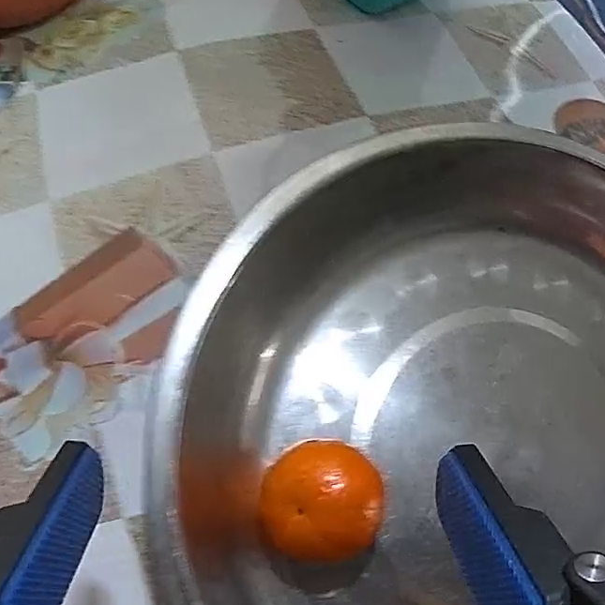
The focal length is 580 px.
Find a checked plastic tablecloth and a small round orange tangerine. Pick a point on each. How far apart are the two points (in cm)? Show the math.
Checked plastic tablecloth: at (104, 124), depth ≈ 22.7 cm
Small round orange tangerine: at (323, 500), depth ≈ 14.8 cm
Gap across the image ≈ 15.1 cm
Depth gap = 22.7 - 14.8 = 7.9 cm
Total distance = sqrt(gap across the image^2 + depth gap^2) = sqrt(15.1^2 + 7.9^2) = 17.0 cm
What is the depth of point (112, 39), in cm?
24.6
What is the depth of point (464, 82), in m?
0.24
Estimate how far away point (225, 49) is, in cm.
24.4
